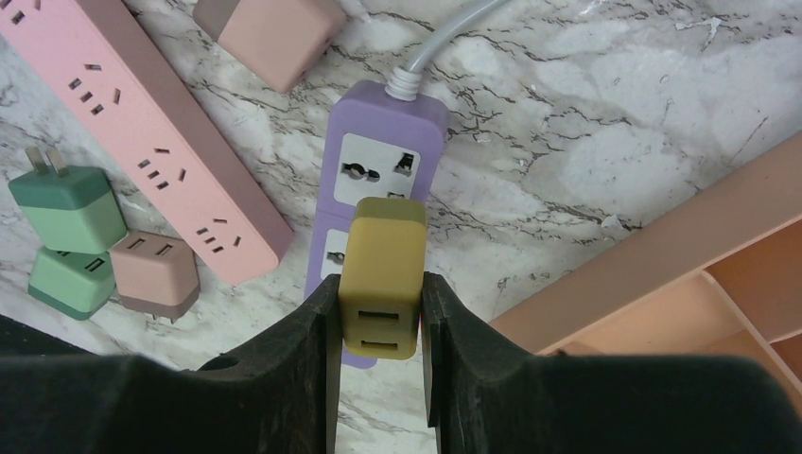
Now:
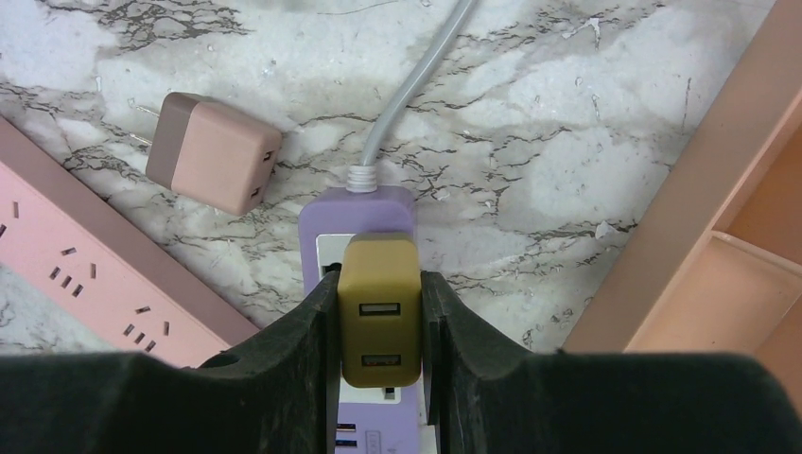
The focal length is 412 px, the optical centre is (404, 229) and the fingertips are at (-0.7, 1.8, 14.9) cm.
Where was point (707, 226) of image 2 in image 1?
[706, 263]
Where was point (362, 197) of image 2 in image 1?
[399, 106]
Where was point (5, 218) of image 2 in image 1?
[25, 4]
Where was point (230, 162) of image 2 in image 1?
[288, 38]
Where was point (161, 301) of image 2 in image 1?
[183, 150]
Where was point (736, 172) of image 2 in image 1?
[752, 231]
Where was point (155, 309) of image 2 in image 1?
[175, 155]
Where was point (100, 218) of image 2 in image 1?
[130, 39]
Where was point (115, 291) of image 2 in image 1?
[137, 124]
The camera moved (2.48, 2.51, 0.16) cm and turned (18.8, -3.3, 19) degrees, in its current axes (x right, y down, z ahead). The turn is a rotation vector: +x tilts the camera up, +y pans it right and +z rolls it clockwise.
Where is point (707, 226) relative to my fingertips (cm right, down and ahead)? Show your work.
Same point in image 1: (706, 263)
Lens distortion: small
With the camera's turn undone = (706, 263) rotated by (-18.8, 3.3, -19) degrees = (775, 292)
Shift in x = 775 - 707 = 68 px
Pixels from centre = 775 - 404 = 371 px
Depth = (focal length * move right - pixels from centre * move ahead) / shift = (412 * 2.48 - 371 * 0.16) / 68 = (1021.76 - 59.36) / 68 = 962.4 / 68 = 14.2 cm
Right of the camera ≈ 10.7 cm
Down from the camera ≈ -0.1 cm
From the fingertips = (right, down, depth) - fingertips = (10.7, -0.1, 14.2) - (-0.7, 1.8, 14.9) = (11.4, -1.9, -0.7) cm
Between the fingers? no
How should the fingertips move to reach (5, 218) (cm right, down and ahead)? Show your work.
Same point in image 1: (25, 4)
Lens distortion: small
With the camera's turn undone = (25, 4) rotated by (-18.8, 3.3, -19) degrees = (64, 273)
Shift in x = 64 - 5 = 59 px
Pixels from centre = 64 - 404 = -340 px
Depth = (focal length * move right - pixels from centre * move ahead) / shift = (412 * 2.48 - (-340) * 0.16) / 59 = (1021.76 - (-54.4)) / 59 = 1076.16 / 59 = 18.2 cm
Right of the camera ≈ -17.9 cm
Down from the camera ≈ -0.5 cm
From the fingertips = (right, down, depth) - fingertips = (-17.9, -0.5, 18.2) - (-0.7, 1.8, 14.9) = (-17.2, -2.3, 3.3) cm
Between the fingers? no
